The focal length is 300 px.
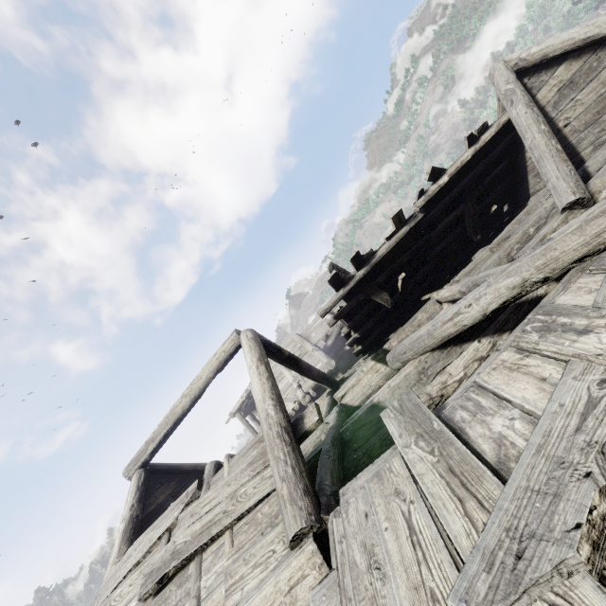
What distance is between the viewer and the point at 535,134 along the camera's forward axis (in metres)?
5.99

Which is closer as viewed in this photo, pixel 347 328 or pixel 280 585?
pixel 280 585

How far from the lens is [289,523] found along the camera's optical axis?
10.6 feet

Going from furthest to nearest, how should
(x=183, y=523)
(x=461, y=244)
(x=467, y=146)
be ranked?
1. (x=461, y=244)
2. (x=467, y=146)
3. (x=183, y=523)

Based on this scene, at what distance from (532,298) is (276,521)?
5276mm

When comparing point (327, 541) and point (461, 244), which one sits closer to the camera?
point (327, 541)

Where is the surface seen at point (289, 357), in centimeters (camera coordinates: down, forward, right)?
(160, 891, -40)

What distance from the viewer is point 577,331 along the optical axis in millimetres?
2320

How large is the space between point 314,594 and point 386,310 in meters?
8.31

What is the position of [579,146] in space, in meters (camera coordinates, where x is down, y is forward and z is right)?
(-3.91, 7.56, 6.91)

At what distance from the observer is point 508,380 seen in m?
2.67

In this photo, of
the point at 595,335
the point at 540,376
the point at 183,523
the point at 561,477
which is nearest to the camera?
the point at 561,477

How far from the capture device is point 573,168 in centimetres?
539

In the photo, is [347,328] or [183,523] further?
[347,328]

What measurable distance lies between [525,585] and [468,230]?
995 centimetres

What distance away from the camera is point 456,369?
5184 millimetres

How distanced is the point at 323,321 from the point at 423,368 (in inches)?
604

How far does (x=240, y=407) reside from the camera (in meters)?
21.2

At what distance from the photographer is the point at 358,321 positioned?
957 cm

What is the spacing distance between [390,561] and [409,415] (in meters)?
1.31

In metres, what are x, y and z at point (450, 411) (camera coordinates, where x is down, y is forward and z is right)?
(1.05, 2.94, 1.43)

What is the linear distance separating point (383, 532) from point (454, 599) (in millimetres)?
882

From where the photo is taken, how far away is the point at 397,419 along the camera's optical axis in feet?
10.8
